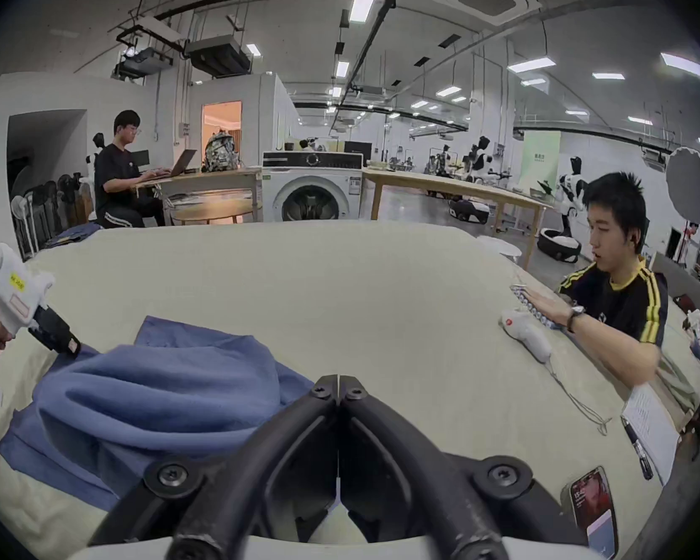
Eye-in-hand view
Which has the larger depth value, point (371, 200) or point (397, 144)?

point (397, 144)

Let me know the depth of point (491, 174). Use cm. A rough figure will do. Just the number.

338

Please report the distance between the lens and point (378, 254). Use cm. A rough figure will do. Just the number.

65

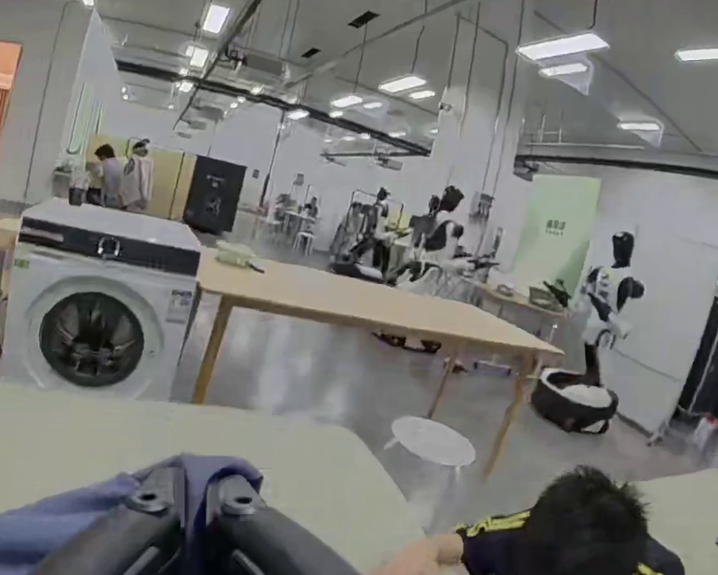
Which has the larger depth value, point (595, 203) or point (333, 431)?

point (595, 203)

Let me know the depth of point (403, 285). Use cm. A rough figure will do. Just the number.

465

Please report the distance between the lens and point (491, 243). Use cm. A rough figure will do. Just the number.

694

